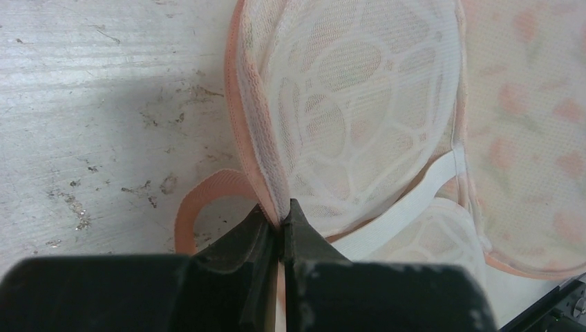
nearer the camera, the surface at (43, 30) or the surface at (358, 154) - the surface at (43, 30)
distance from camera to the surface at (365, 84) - 0.18 metres
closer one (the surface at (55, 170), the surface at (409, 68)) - the surface at (55, 170)
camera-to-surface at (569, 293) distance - 0.40 metres
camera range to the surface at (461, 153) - 0.23 metres
